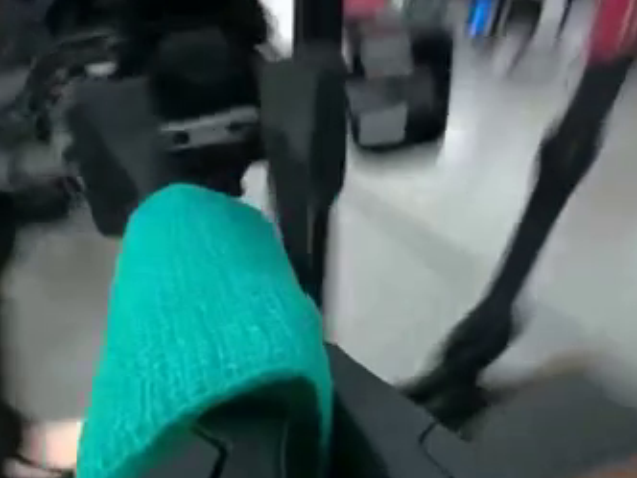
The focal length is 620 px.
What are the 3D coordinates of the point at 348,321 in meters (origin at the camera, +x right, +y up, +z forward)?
(0.106, -0.317, 2.406)

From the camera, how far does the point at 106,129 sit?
18.2 cm

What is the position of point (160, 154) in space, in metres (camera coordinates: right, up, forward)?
(-0.048, 0.026, 0.186)

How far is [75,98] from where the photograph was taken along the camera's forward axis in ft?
0.613

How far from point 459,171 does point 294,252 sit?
3.758 m

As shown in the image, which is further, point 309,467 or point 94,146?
point 94,146

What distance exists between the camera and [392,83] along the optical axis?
8.72 inches

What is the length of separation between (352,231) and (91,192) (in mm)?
2884

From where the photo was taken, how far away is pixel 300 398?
0.079m

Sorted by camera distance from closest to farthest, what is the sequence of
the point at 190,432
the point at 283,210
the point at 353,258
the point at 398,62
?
the point at 190,432 < the point at 283,210 < the point at 398,62 < the point at 353,258

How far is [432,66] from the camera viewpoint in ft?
0.731

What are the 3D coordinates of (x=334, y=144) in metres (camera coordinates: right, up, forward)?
(0.005, 0.030, 0.206)

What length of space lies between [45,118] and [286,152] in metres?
0.084

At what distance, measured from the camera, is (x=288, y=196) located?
0.183m

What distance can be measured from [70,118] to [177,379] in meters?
0.137

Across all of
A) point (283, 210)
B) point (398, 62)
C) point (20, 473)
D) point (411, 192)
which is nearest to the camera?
point (283, 210)

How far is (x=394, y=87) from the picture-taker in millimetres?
222

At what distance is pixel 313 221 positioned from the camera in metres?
0.180

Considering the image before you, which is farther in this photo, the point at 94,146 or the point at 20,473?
the point at 20,473

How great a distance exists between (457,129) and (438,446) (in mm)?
4376

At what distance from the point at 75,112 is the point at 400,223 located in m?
3.030

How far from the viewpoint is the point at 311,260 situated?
17.5 centimetres

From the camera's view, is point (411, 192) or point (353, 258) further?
point (411, 192)
